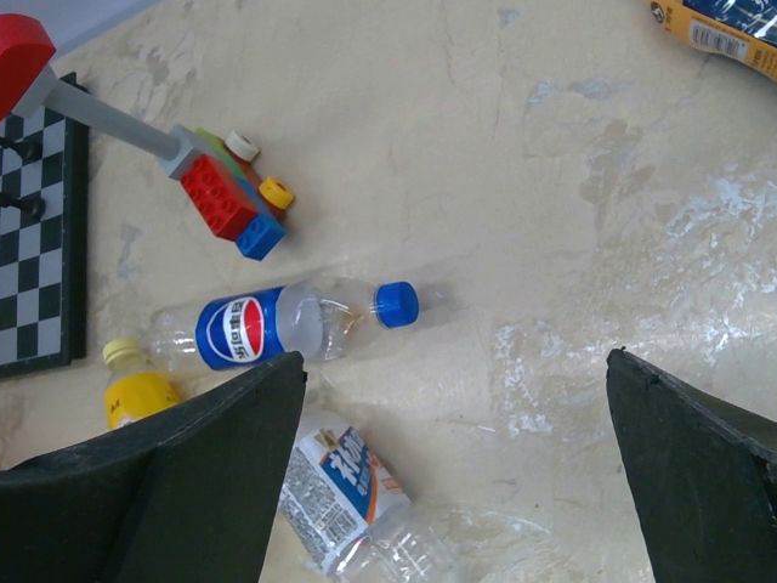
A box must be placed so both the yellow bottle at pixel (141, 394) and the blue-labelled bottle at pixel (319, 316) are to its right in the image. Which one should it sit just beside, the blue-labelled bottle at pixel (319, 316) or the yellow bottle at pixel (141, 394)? The yellow bottle
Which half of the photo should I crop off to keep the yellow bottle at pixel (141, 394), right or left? Right
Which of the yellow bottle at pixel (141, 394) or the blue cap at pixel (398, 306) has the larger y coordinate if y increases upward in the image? The blue cap
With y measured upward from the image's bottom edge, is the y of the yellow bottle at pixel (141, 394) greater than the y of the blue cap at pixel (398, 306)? No
